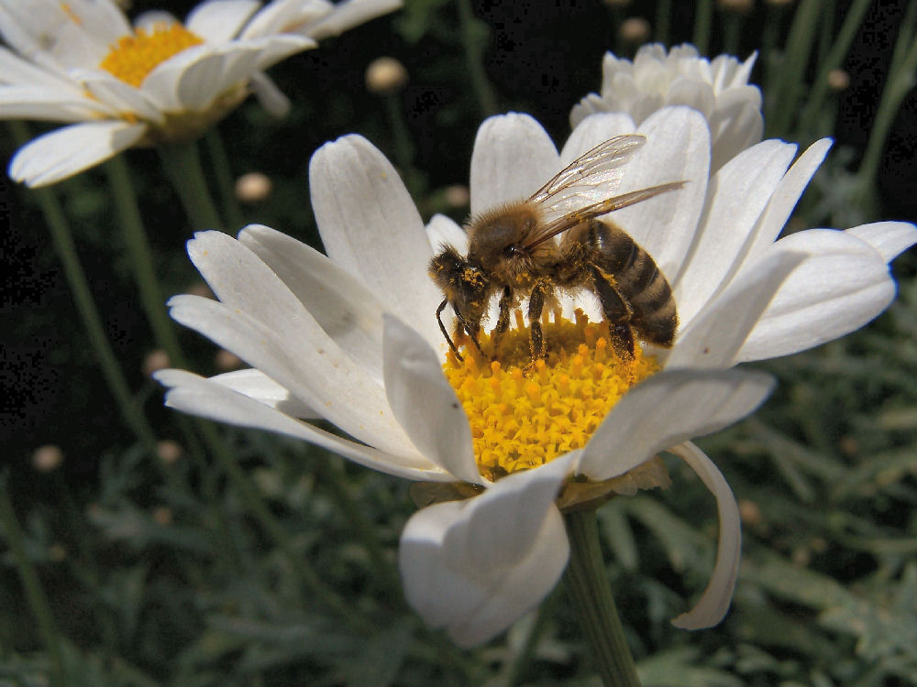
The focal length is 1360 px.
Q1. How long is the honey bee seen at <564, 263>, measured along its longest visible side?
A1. About 1.5 cm

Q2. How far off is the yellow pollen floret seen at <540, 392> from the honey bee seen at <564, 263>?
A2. About 0.9 cm

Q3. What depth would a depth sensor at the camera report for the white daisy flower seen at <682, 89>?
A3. About 7.9 cm

